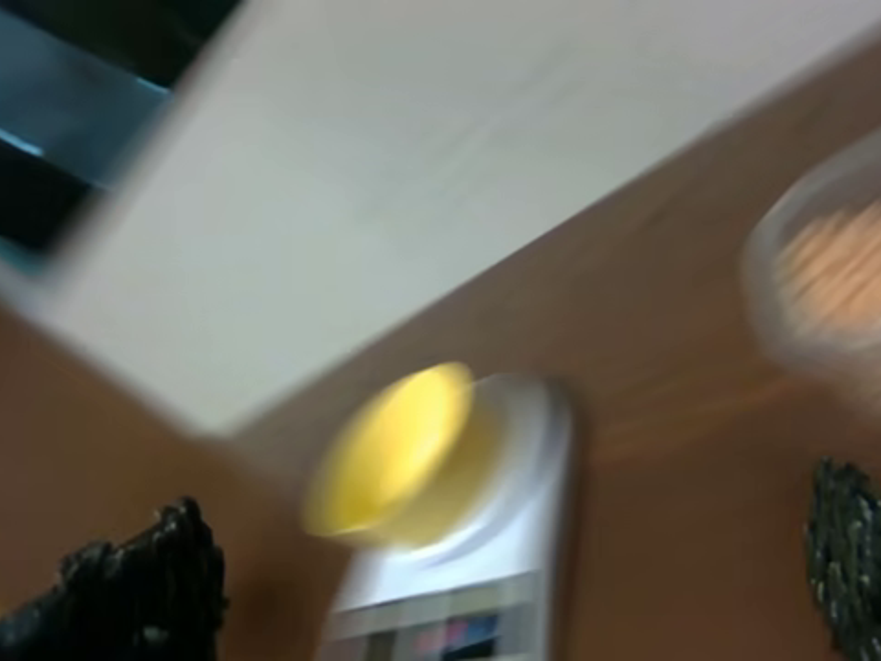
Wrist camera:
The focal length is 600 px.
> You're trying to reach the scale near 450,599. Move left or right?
Left.
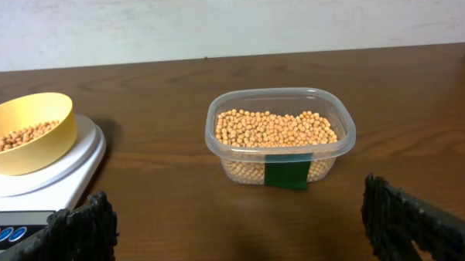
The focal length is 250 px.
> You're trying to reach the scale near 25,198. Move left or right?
Left.
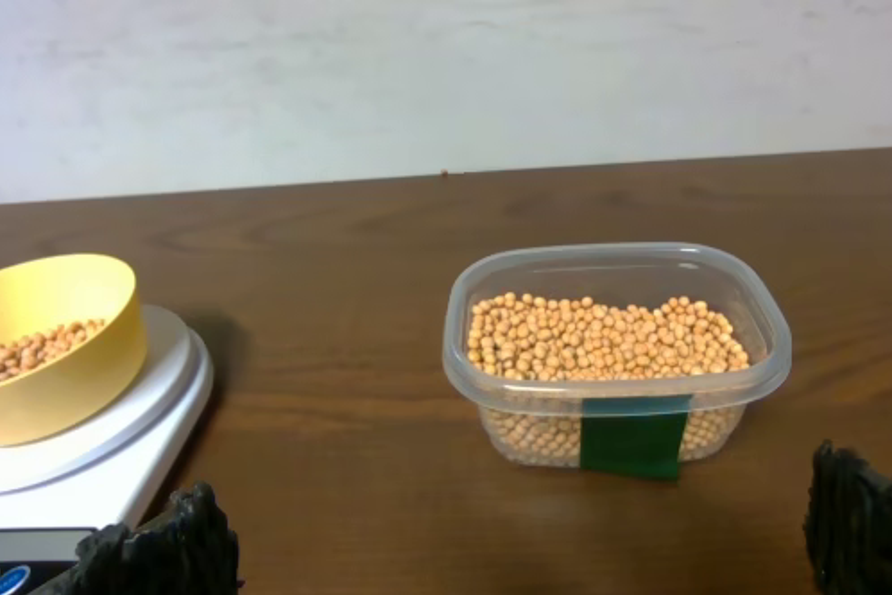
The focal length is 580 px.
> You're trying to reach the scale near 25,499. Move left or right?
Left.
